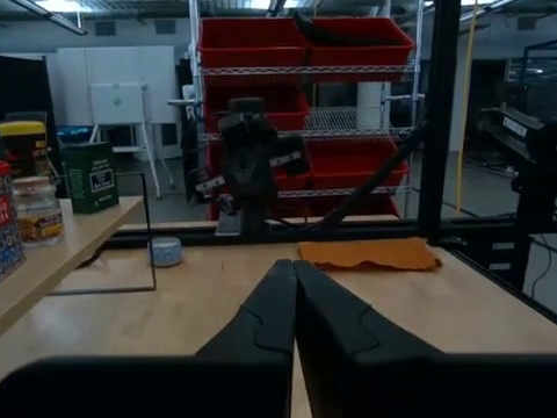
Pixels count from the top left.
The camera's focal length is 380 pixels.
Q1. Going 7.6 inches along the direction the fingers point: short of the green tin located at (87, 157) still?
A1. Yep

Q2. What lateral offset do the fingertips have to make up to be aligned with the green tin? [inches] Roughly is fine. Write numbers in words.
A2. Eight inches left

